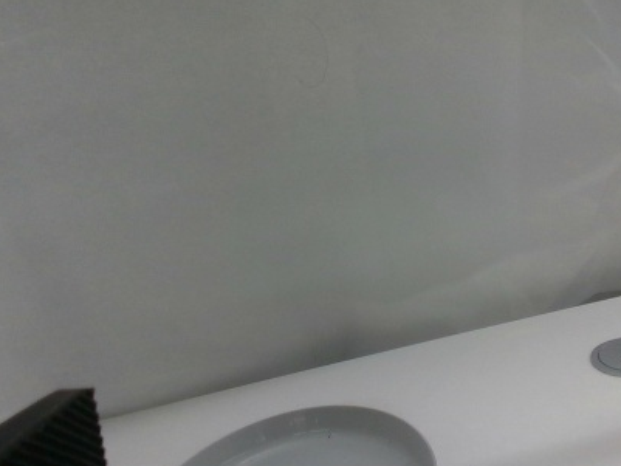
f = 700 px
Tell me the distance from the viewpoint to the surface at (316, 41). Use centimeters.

I'd estimate 55.8 cm.

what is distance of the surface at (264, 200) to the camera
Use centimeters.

Looks like 59.1 cm.

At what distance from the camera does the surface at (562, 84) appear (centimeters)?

About 59.1 cm.

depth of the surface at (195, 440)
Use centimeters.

The surface at (195, 440) sits about 55.9 cm away.

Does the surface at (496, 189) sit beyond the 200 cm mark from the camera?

no

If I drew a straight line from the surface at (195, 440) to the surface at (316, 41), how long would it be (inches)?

Estimated: 12.9 in.

